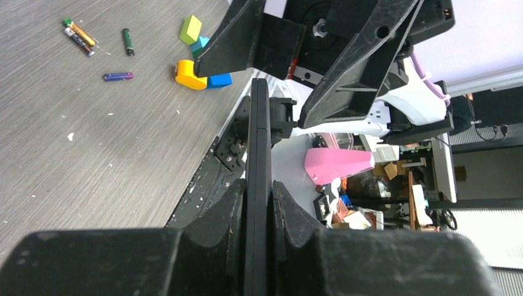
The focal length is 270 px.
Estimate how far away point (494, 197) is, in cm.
374.1
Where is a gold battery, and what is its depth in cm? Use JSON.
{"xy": [70, 24], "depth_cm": 36.1}
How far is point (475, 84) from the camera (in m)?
0.684
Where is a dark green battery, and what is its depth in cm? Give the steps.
Pixel: (129, 49)
Edges: (125, 28), (131, 56)
Span in pixels = sqrt((131 - 125)**2 + (56 - 28)**2) = 29 px
Actual span ~ 4.5 cm
Depth = focal length * actual span / span in pixels = 270 * 4.5 / 29 = 41.9 cm
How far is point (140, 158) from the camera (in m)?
0.424
